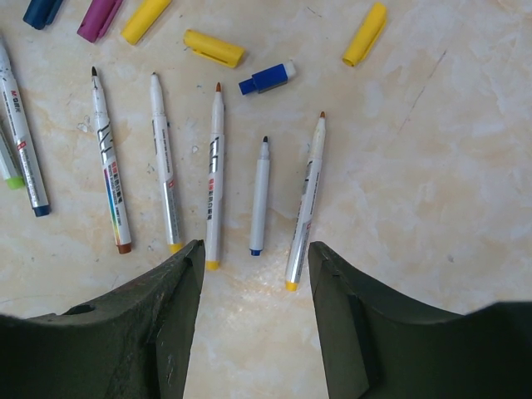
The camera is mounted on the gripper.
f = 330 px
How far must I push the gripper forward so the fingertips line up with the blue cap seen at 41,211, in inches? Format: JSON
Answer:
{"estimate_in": 2.7}
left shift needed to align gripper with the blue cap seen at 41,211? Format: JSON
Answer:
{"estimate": true}
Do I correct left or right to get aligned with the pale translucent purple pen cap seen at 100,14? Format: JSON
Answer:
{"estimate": "left"}
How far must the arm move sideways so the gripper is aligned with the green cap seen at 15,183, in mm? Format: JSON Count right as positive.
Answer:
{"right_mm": -180}
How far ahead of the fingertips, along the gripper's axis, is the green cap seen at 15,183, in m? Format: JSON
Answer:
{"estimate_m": 0.083}
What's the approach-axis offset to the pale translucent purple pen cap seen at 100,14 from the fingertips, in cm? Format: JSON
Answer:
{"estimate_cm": 15.9}
